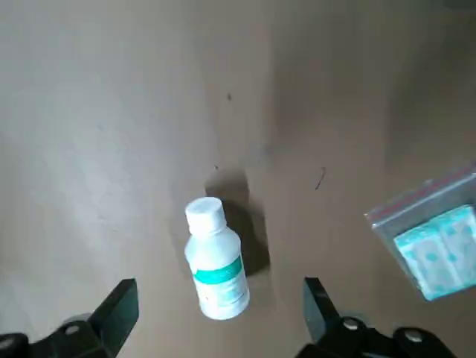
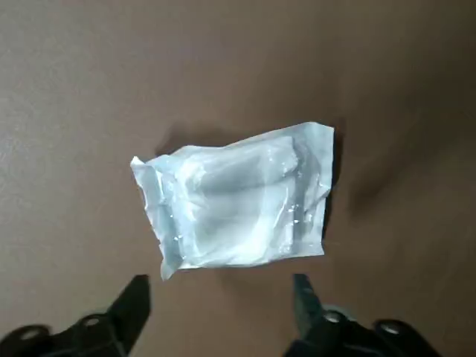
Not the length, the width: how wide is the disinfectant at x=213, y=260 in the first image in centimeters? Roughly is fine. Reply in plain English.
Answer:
To grasp the disinfectant at x=213, y=260 in the first image, the gripper must open about 4 cm.
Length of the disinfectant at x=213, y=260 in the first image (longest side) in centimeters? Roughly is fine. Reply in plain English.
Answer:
At full length, the disinfectant at x=213, y=260 in the first image measures close to 10 cm.
